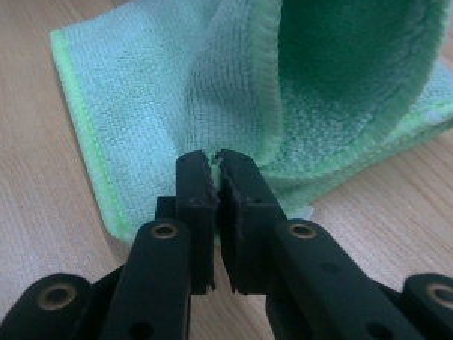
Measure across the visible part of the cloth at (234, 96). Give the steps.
Real size ~ 12.4 cm
Endpoints: (75, 127), (437, 57)
Size in pixels = sqrt((437 - 75)**2 + (127 - 57)**2) = 369 px
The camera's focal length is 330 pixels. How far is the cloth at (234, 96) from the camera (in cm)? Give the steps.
Distance = focal length * real size / size in pixels = 330 * 12.4 / 369 = 11.1 cm
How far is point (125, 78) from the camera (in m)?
0.15
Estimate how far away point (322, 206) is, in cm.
10.6
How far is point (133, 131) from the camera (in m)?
0.13
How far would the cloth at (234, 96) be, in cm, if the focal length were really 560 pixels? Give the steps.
Distance = focal length * real size / size in pixels = 560 * 12.4 / 369 = 18.8 cm
